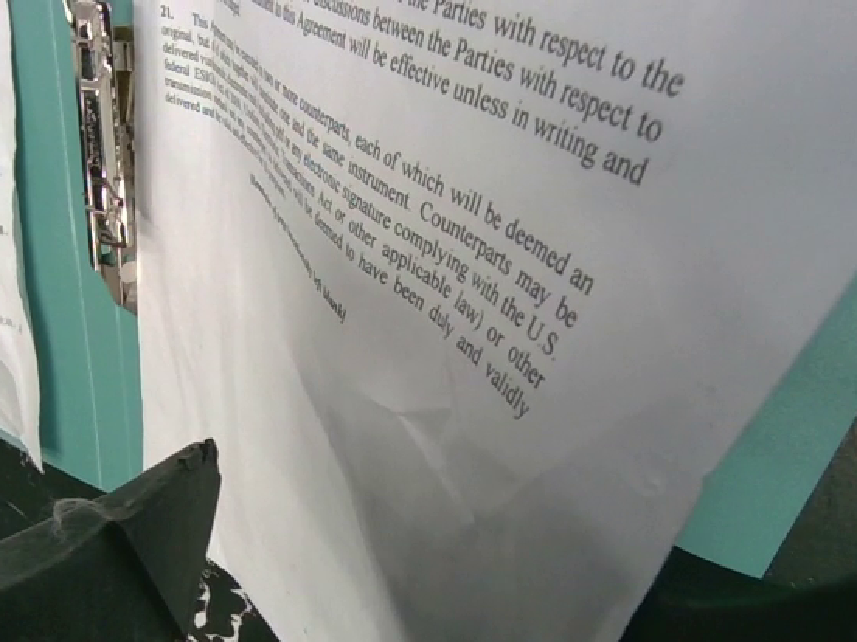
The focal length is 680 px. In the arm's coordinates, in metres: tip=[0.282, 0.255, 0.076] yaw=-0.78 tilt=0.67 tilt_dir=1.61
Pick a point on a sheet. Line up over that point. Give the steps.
Sheet: pixel (514, 216)
Spot straight below the gripper: (429, 387)
Error right in the image ≈ 0.019 m
Error up in the image ≈ 0.047 m
Image right, in the arm's axes = (cos(yaw), sin(yaw)) = (cos(-0.78), sin(-0.78)) = (0.711, -0.703)
Image up, in the arm's axes = (-sin(yaw), cos(yaw)) = (0.703, 0.711)
Move = error right * image right + error up * image up = 0.019 * (0.711, -0.703) + 0.047 * (0.703, 0.711) = (0.047, 0.020) m
Target = tip + move = (0.282, 0.255) + (0.047, 0.020) = (0.329, 0.275) m
Length of the move = sqrt(0.047^2 + 0.020^2) = 0.051 m
Lined up before the move (within 0.02 m)? 0.051 >= 0.02, so no
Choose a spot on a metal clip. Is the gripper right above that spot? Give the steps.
Metal clip: pixel (103, 42)
Spot straight below the gripper: (429, 387)
Error right in the image ≈ -0.102 m
Error up in the image ≈ 0.086 m
Image right, in the arm's axes = (cos(yaw), sin(yaw)) = (cos(-0.78), sin(-0.78)) = (0.711, -0.703)
Image up, in the arm's axes = (-sin(yaw), cos(yaw)) = (0.703, 0.711)
Move = error right * image right + error up * image up = -0.102 * (0.711, -0.703) + 0.086 * (0.703, 0.711) = (-0.012, 0.133) m
Target = tip + move = (0.282, 0.255) + (-0.012, 0.133) = (0.270, 0.388) m
Length of the move = sqrt((-0.012)^2 + 0.133^2) = 0.134 m
Lined up (within 0.02 m)? 0.134 >= 0.02, so no
